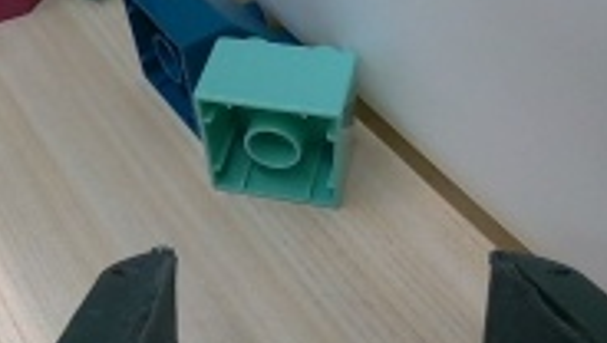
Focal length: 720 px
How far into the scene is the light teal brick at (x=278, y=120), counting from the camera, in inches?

About 6.2 inches from the camera.

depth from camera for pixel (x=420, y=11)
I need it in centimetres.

Somewhere near 14.0 centimetres.

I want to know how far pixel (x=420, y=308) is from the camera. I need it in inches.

The depth is 6.0 inches.

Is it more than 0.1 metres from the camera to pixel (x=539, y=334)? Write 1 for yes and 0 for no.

0

